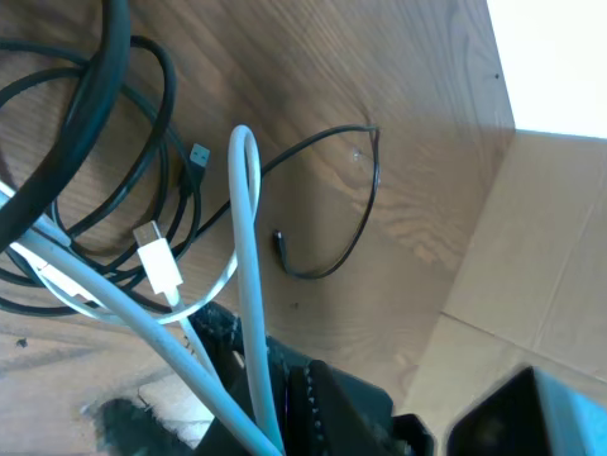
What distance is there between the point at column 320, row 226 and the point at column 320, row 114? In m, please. 0.112 metres
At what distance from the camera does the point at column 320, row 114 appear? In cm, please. 36.5 centimetres
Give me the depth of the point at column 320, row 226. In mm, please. 419 millimetres
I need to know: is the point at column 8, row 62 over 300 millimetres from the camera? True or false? false
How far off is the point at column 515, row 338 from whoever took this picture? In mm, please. 767 millimetres
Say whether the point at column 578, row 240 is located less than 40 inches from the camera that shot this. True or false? true
